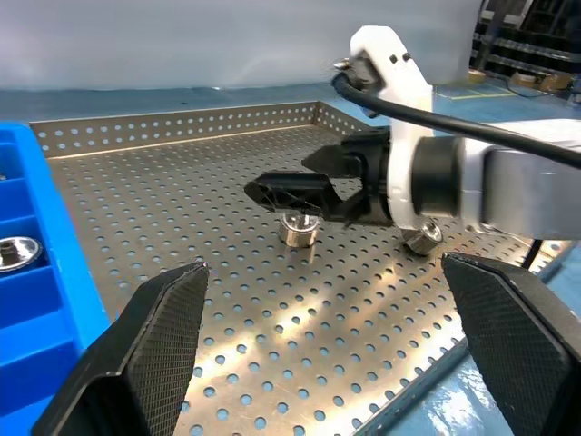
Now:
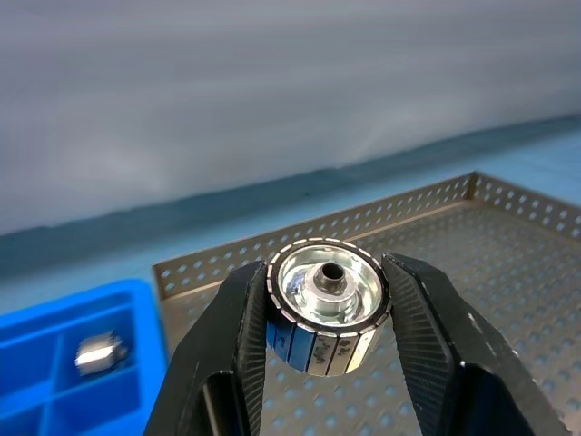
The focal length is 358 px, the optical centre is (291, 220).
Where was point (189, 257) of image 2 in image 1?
[66, 123]
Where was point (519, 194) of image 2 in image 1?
[346, 120]
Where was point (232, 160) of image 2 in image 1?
[112, 60]
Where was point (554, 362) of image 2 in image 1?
hidden
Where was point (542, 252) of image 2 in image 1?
hidden
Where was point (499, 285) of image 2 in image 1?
hidden
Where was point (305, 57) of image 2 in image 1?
out of view
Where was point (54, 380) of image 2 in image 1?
out of view
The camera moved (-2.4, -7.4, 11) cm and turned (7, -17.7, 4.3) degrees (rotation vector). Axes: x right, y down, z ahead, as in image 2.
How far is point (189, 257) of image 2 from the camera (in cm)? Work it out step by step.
Same point in image 1: (66, 123)
Lens distortion: small
Without the rotation = (66, 123) rotated by (-7, 17.7, -4.3) degrees = (198, 189)
Disparity in y = 189 - 257 = -68 px
Pixels from centre = 189 - 220 = -31 px
Depth = (focal length × move down - pixels from centre × move ahead) / disparity = (358 × (-7.4) - (-31) × 11) / (-68) = (-2649.2 - (-341)) / (-68) = -2308.2 / (-68) = 33.9 cm
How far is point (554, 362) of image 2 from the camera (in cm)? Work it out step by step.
Same point in image 1: hidden, so can't triangulate
Depth ≈ 26.1 cm
